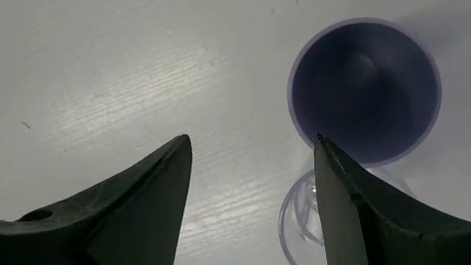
For the fingertips to be even with the lavender tumbler seen at 366,87, the arm must advance 11.2 centimetres.
Horizontally, the lavender tumbler seen at 366,87 is offset from the gripper to the right.
